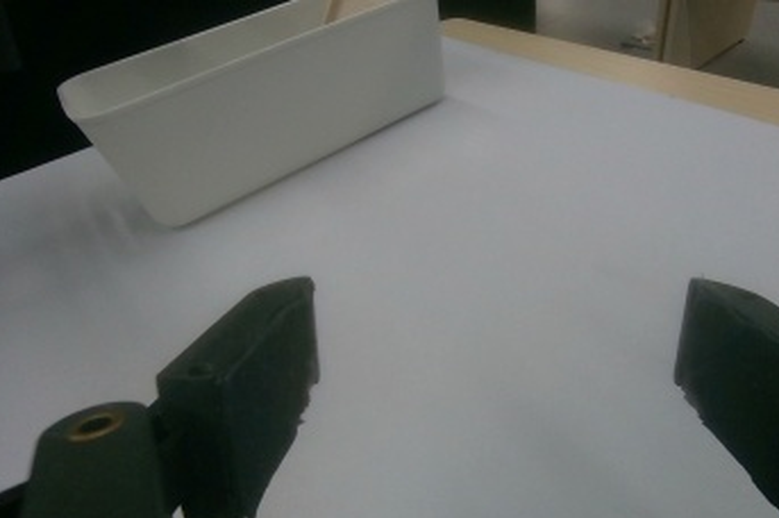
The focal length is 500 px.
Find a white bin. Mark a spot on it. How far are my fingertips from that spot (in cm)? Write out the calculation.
Where the fingertips would meet: at (492, 301), depth: about 11.2 cm
White bin: at (228, 107), depth: about 33.2 cm
Ahead = object depth - fingertip depth = 33.2 - 11.2 = 22.0 cm
Right of the fingertips: about -16.1 cm
Down from the fingertips: about -11.8 cm
Straight-line distance = sqrt(ahead^2 + right^2 + down^2) = sqrt(22.0^2 + (-16.1)^2 + (-11.8)^2) = 29.7 cm
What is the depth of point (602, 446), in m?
0.201
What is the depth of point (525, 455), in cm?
20.3
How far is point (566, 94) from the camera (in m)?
0.424
